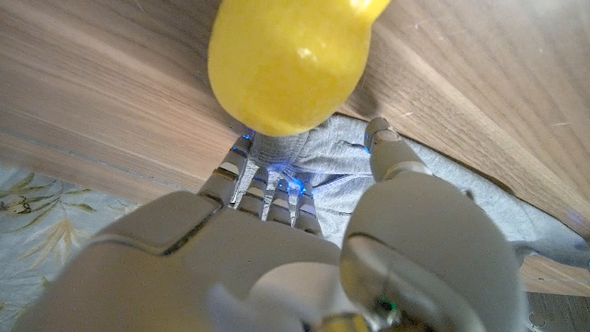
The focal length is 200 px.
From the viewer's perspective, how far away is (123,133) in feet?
0.764

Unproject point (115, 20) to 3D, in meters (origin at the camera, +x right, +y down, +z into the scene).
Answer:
(-0.106, -0.082, 0.119)

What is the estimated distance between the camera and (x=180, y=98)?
166 millimetres

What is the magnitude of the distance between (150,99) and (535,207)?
37.1 cm

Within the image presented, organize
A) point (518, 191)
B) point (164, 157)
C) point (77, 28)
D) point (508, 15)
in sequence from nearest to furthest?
point (508, 15), point (77, 28), point (518, 191), point (164, 157)

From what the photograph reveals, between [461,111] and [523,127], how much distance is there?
0.042m

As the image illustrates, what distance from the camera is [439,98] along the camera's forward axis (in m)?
0.124

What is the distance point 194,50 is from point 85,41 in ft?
0.255

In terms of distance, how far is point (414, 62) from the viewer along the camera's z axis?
0.109m

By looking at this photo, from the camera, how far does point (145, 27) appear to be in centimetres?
12.0

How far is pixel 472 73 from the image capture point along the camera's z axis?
4.27 inches

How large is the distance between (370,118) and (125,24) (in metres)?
0.161

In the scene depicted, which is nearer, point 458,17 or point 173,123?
point 458,17

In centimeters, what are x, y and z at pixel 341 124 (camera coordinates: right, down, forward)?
(3.1, -3.3, 14.8)

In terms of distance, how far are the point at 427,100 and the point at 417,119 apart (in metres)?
0.016

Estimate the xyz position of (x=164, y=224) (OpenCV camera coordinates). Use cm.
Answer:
(-4.0, 1.4, 6.1)

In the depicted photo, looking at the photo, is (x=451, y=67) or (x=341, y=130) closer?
(x=451, y=67)

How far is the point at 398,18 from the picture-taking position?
0.094 meters

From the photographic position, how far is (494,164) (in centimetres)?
16.4

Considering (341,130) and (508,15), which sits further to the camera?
(341,130)

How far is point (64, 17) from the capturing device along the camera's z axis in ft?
0.407

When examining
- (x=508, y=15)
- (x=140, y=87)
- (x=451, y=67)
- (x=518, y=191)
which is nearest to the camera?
(x=508, y=15)

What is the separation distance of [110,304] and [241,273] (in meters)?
0.028
